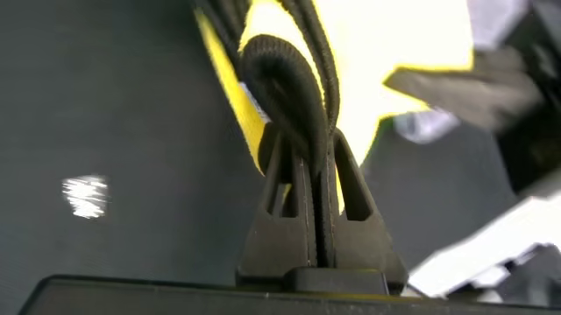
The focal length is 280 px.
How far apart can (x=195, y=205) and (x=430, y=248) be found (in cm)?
32.9

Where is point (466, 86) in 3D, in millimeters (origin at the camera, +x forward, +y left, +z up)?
(140, -95, 35)

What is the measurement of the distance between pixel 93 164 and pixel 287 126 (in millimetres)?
143

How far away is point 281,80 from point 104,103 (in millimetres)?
137

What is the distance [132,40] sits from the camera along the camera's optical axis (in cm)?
17.8

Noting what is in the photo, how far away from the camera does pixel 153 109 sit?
189 millimetres

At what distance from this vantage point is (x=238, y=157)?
8.80 inches

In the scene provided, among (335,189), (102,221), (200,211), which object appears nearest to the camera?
(335,189)

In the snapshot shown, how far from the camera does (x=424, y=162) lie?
345 mm

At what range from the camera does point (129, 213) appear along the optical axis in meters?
0.19

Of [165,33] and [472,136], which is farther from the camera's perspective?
[472,136]

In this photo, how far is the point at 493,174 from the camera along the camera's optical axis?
1.435ft

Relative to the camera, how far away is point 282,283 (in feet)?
0.24

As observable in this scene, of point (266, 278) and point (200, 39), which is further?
point (200, 39)

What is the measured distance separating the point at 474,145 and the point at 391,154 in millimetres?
176

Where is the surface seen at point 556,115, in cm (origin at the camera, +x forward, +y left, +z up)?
(13.9, -13.9, 2.0)

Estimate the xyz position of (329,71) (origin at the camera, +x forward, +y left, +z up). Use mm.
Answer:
(107, -20, 32)

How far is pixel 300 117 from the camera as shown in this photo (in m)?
0.10

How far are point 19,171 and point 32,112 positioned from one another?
34mm

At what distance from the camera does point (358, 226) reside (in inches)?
3.41

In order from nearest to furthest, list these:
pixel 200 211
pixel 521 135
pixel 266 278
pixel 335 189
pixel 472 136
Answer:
pixel 266 278 → pixel 335 189 → pixel 521 135 → pixel 200 211 → pixel 472 136

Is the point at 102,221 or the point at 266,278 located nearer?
the point at 266,278

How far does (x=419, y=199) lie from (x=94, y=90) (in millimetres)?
353
